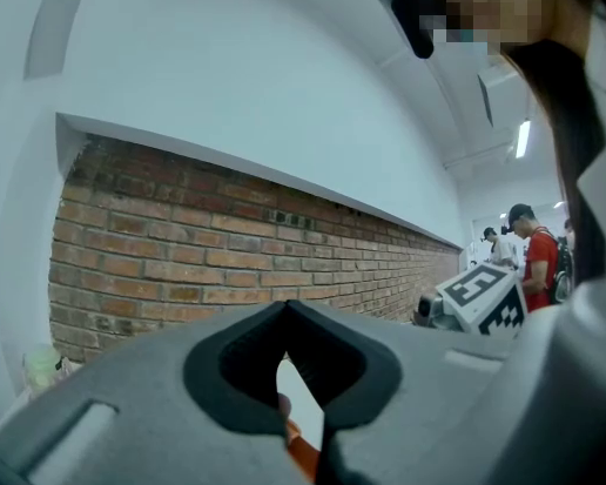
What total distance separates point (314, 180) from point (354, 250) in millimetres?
497

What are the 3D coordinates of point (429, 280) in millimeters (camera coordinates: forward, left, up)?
(1808, -1421, -454)

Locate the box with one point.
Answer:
[303, 453]

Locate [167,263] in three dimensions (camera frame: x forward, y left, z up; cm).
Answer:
(43.6, 39.1, -7.3)

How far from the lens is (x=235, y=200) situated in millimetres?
568

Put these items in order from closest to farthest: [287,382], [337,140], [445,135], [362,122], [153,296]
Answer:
[153,296], [287,382], [337,140], [362,122], [445,135]

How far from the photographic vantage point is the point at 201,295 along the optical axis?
19.47 inches

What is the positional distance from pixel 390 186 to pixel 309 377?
1.098 metres

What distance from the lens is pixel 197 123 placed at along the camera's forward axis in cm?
35.4

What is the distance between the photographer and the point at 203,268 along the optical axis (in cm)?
50.3

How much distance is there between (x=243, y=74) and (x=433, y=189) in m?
2.174

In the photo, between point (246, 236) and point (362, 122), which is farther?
point (362, 122)

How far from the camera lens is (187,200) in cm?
47.0

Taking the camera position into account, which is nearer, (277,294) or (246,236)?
(246,236)

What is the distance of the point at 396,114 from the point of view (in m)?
1.277

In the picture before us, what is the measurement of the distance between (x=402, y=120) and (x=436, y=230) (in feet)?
3.811

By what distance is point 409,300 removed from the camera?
141.2 cm

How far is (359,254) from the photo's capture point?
0.978 m
